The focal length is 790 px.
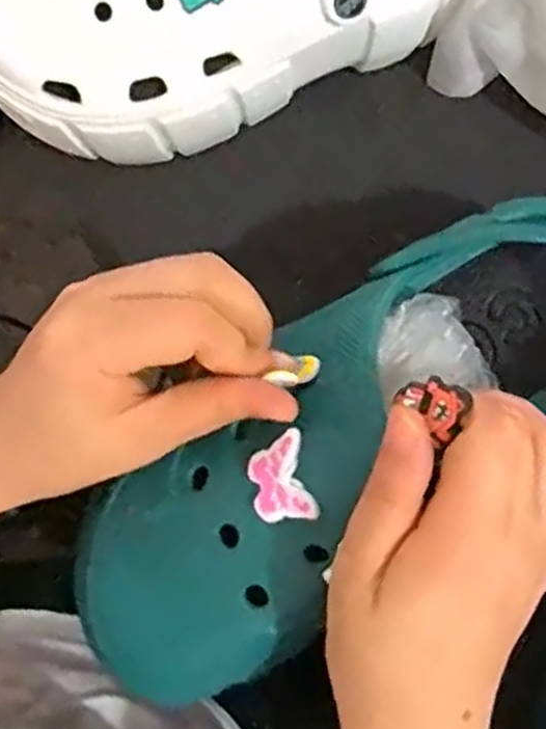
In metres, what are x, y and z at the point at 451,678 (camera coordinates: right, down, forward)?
(0.057, 0.098, 0.251)

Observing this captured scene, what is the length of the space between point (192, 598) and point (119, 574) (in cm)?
3.0

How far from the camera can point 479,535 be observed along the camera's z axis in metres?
0.236

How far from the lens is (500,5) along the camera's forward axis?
34.7 cm

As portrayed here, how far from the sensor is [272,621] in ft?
0.960

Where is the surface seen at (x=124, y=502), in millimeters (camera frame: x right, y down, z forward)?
(-54, 51, 312)

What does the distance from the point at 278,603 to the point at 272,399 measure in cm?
7.4

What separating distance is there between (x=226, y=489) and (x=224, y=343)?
0.189ft

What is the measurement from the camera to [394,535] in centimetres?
24.6

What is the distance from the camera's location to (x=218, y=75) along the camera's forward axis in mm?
358

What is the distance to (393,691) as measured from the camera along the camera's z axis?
24.9 cm

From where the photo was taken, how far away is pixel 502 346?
325mm

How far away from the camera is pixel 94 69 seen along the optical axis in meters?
0.353

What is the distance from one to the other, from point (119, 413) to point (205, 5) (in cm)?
18.5

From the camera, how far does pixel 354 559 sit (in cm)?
25.0

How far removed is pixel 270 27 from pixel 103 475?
0.675ft

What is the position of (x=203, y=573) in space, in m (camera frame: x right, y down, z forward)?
(-0.023, 0.074, 0.296)

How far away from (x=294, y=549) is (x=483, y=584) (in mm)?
71
